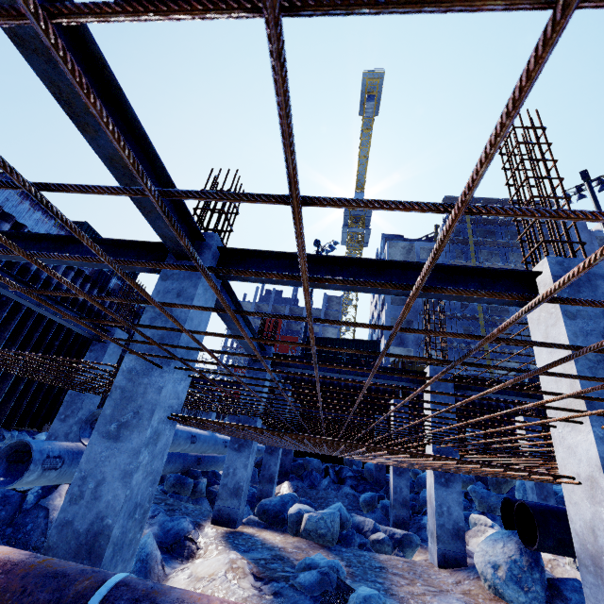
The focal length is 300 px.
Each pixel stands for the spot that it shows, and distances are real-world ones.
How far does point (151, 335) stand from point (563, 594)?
23.6ft

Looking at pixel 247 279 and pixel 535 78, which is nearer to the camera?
pixel 535 78

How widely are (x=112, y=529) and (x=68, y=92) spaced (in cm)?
376

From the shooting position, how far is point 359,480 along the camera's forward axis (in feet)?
52.6

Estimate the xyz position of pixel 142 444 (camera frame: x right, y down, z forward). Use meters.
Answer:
(-1.67, 1.48, 3.15)

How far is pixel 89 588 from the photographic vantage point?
1854mm

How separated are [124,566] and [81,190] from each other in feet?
12.4

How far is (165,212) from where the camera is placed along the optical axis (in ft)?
3.33

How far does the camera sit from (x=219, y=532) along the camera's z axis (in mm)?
6535

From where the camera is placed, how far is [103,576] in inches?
77.5

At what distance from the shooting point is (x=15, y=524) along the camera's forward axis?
5516 millimetres

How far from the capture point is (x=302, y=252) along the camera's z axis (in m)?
1.10

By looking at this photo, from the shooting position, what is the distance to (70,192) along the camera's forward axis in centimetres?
105

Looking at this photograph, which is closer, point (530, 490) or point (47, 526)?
point (47, 526)

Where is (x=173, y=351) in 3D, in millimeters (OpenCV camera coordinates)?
(-1538, 592, 3605)

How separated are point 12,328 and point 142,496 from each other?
461 inches

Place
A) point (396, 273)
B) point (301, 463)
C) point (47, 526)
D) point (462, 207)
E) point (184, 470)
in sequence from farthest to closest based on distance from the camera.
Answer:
point (301, 463)
point (184, 470)
point (47, 526)
point (396, 273)
point (462, 207)

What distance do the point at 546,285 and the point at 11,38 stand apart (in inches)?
217

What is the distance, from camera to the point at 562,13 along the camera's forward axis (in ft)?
1.51

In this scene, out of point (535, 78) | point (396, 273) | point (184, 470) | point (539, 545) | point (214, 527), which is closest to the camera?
point (535, 78)

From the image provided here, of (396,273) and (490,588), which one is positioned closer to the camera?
(396,273)

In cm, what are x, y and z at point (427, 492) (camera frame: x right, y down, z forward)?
(306, 462, 734)

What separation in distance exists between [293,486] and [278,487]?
2.44 feet
